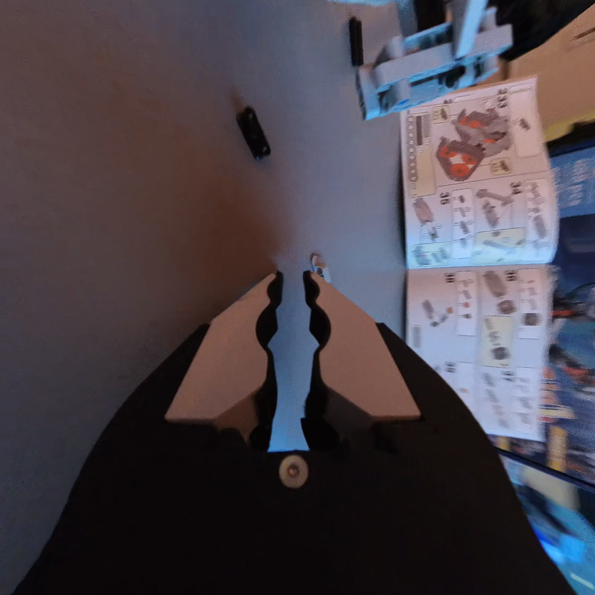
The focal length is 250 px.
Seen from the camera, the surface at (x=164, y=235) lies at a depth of 4.3 inches.
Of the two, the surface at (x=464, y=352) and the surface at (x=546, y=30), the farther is the surface at (x=546, y=30).
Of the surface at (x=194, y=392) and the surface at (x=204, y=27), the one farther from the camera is the surface at (x=204, y=27).
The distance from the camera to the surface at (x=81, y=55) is 3.4 inches.
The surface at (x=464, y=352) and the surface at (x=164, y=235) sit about 11.8 inches from each other.
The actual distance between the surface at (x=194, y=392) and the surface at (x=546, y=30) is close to 121.1 inches.
